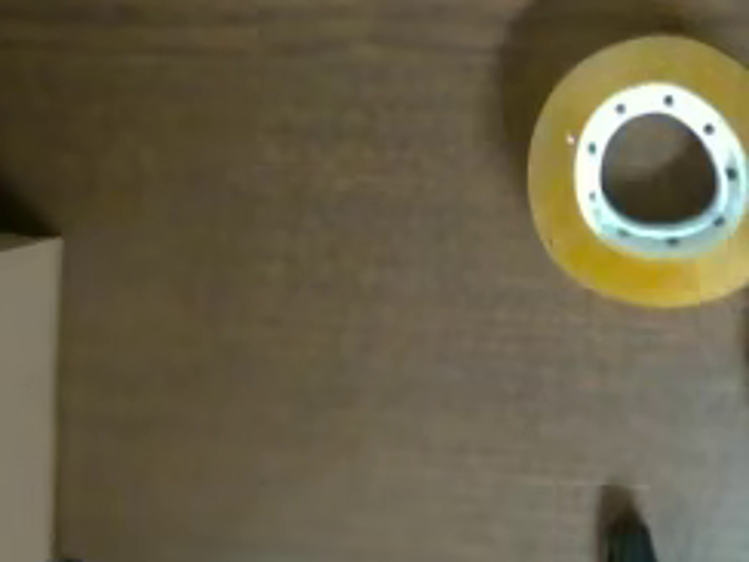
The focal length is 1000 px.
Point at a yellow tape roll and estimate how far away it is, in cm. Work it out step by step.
Position in the image: (689, 262)
Edge pixels: (664, 38), (664, 305)
Size in the image = 305 - 38 = 267 px
True size: about 5.5 cm
Depth = focal length * true size / size in the image = 1000 * 5.5 / 267 = 20.6 cm
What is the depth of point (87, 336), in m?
0.252
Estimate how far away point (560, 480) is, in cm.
23.8
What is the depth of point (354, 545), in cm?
24.9
